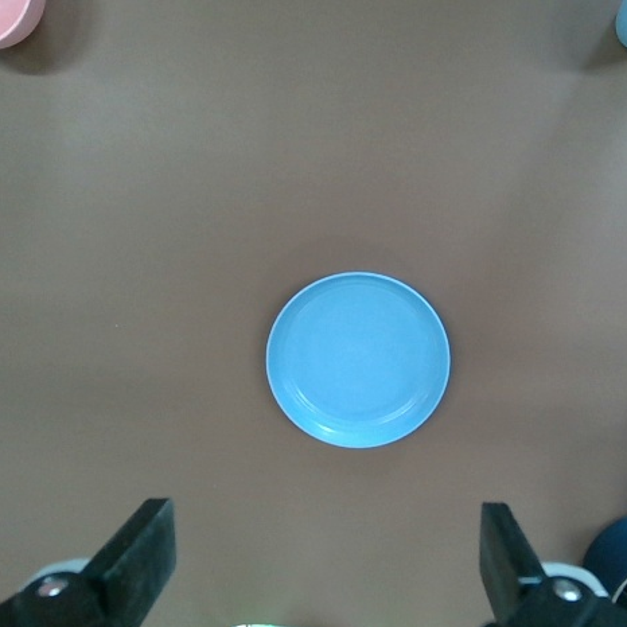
Distance from the fingertips to the blue plate @ [358, 349]: 16 in.
